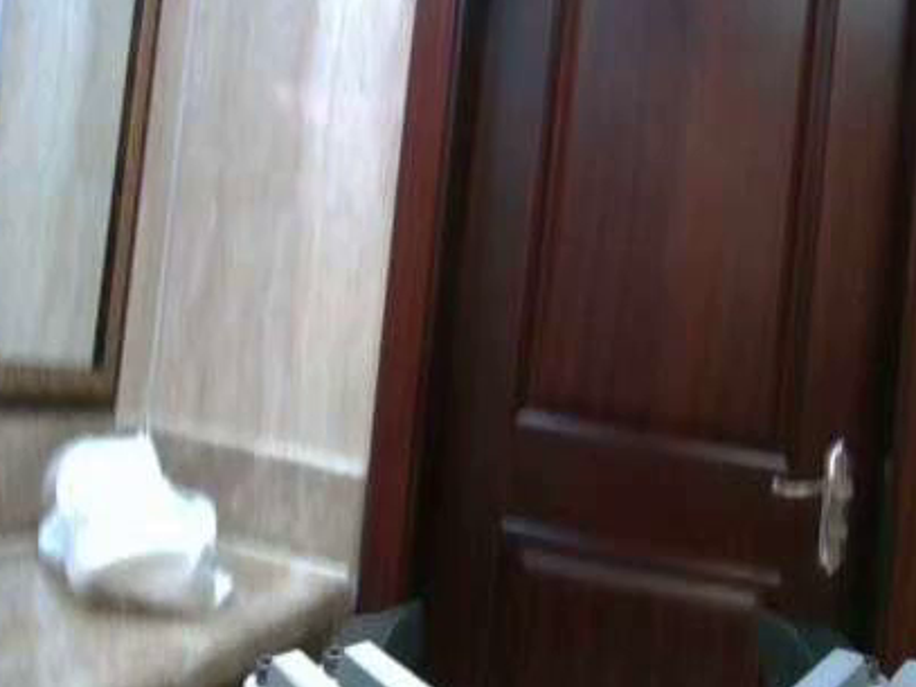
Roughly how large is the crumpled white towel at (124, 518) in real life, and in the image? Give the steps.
Actual size ≈ 18.9 cm
Endpoints: (46, 508), (218, 530)
Size in the image = √((218 - 46)² + (530 - 508)²) = 173 px
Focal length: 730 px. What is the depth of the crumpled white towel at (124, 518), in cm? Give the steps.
Distance from the camera = focal length · actual size / size in the image = 730 · 18.9 / 173 = 79.8 cm
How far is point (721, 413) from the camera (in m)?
1.11
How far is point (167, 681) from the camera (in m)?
0.64
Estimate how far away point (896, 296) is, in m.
1.04
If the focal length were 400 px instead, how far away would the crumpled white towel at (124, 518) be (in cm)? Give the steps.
Distance from the camera = focal length · actual size / size in the image = 400 · 18.9 / 173 = 43.7 cm
